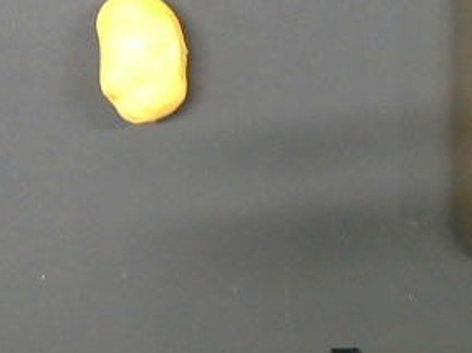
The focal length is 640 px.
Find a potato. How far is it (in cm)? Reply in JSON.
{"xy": [139, 58], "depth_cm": 43.9}
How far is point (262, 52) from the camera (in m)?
0.489
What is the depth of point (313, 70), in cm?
49.2
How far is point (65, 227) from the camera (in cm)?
51.9
